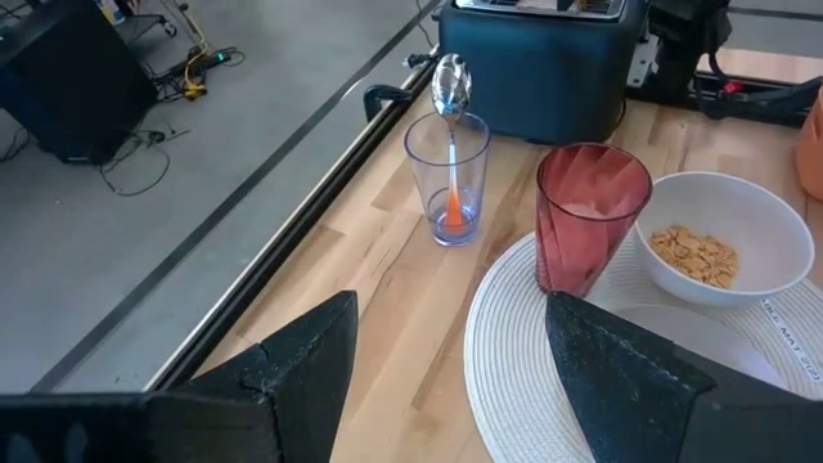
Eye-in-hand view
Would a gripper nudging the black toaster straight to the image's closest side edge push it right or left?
right
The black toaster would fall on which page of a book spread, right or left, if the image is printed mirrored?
left
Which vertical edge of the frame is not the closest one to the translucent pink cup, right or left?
left
